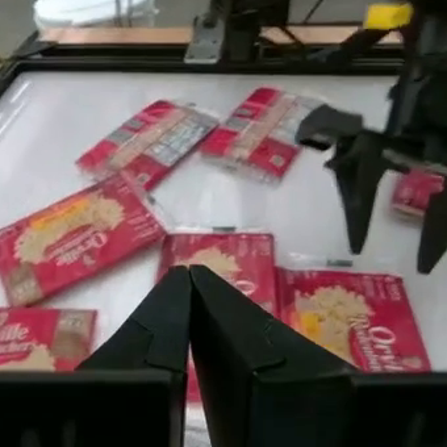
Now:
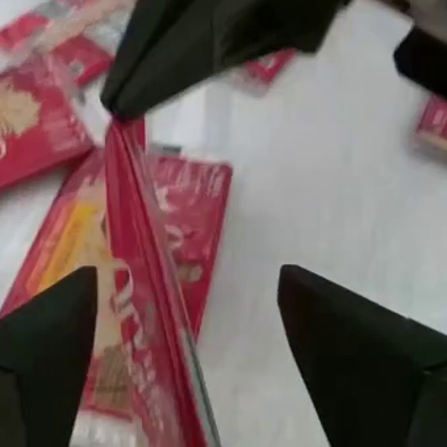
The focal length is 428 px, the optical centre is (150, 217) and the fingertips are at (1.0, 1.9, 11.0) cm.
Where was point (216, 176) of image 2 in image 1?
[265, 242]
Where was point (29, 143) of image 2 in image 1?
[120, 234]
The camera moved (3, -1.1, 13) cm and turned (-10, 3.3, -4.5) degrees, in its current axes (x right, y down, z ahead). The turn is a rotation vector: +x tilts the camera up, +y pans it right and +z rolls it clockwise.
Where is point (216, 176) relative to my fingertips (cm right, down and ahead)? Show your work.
Same point in image 1: (265, 242)
Lens distortion: too large to triangulate
Depth ≈ 26.6 cm
Right of the camera = (x − centre x) × depth ÷ focal length = (216 − 150) × 26.6 ÷ 428 = 4.1 cm
Down from the camera = (y − centre y) × depth ÷ focal length = (176 − 217) × 26.6 ÷ 428 = -2.5 cm
From the fingertips = (right, down, depth) − fingertips = (4.1, -2.5, 26.6) − (1.0, 1.9, 11.0) = (3.1, -4.4, 15.6) cm
Would the fingertips close on that exact spot? no
